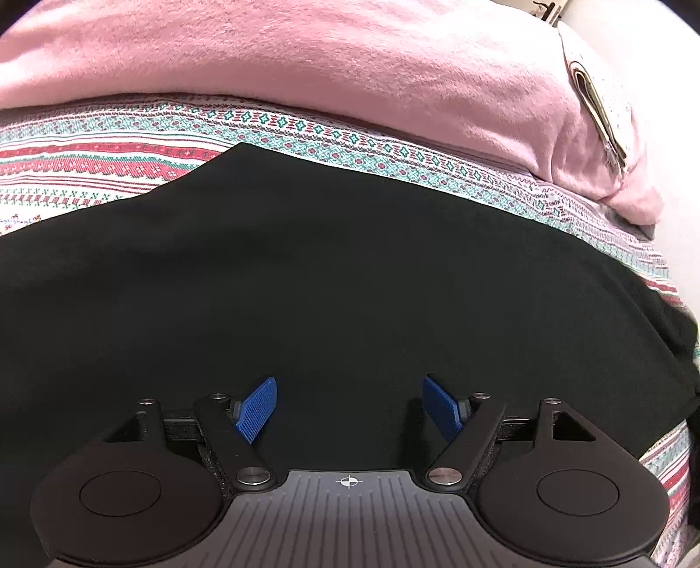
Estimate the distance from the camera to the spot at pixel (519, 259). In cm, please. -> 25.9 cm
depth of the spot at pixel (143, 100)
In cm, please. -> 23.9 cm
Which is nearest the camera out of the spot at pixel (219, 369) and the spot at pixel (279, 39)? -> the spot at pixel (219, 369)
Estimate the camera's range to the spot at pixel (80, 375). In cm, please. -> 11.5 cm
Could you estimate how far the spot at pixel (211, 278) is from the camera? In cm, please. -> 16.3 cm
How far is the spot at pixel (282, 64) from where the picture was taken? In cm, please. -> 23.9 cm
